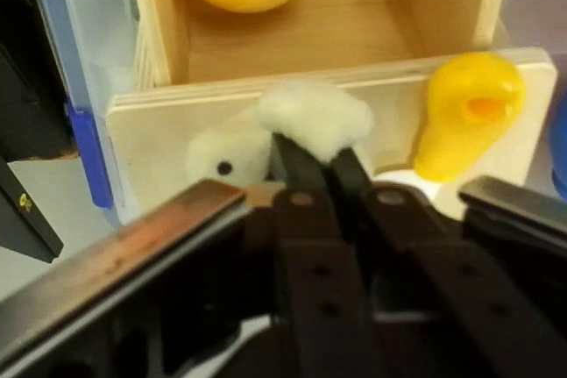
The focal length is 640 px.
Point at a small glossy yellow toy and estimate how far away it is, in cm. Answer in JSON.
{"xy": [478, 88], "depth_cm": 18.9}
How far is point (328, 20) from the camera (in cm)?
30.2
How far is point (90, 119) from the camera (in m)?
0.41
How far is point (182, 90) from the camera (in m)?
0.22
